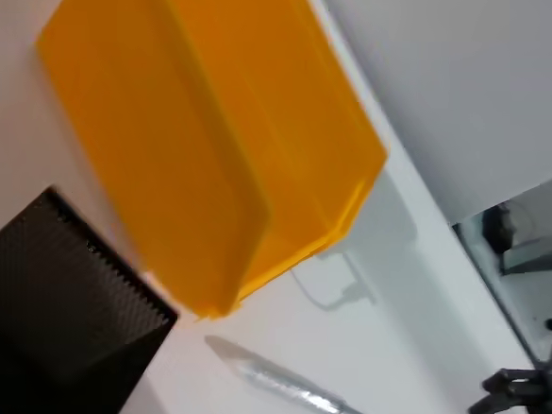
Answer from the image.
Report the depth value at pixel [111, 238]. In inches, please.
13.8 in, roughly.
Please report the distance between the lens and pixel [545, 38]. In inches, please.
Roughly 24.4 in.
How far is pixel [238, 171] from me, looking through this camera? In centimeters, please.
About 28.5 cm from the camera.
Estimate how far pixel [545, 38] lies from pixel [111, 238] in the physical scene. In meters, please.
That's roughly 0.509 m.
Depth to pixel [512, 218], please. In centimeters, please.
Roughly 206.0 cm from the viewpoint.
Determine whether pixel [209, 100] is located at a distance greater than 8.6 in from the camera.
Yes
